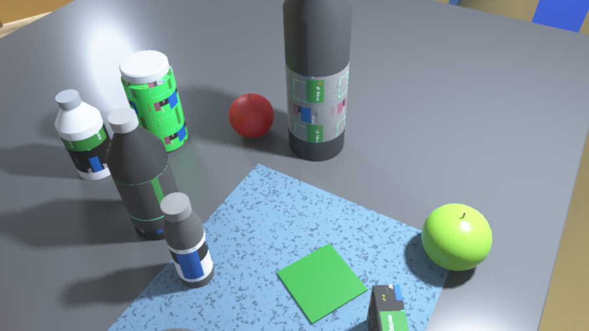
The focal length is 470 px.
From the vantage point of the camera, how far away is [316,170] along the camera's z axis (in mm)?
705

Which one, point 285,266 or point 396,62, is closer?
point 285,266

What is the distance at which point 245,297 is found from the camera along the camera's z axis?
0.556 m

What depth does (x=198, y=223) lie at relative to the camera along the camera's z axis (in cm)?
51.0

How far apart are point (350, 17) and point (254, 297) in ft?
1.182

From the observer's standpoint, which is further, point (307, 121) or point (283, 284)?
point (307, 121)

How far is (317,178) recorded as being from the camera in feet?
2.274

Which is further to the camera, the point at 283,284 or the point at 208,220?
the point at 208,220

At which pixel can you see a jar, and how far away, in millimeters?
(154, 96), 660 millimeters

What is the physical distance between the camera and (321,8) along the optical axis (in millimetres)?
549

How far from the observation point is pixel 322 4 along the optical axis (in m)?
0.548

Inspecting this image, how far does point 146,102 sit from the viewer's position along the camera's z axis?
664 millimetres

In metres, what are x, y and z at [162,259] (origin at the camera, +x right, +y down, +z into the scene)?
(-0.170, 0.121, 0.599)

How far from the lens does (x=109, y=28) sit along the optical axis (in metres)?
1.030

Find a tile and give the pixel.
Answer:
(321, 282)

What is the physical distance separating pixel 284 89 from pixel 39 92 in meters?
0.456

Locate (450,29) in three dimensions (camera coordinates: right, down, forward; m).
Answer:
(0.331, -0.288, 0.988)

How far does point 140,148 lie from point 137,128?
0.023 meters

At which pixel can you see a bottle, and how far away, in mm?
(187, 241), 501 mm

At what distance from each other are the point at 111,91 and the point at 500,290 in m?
0.719
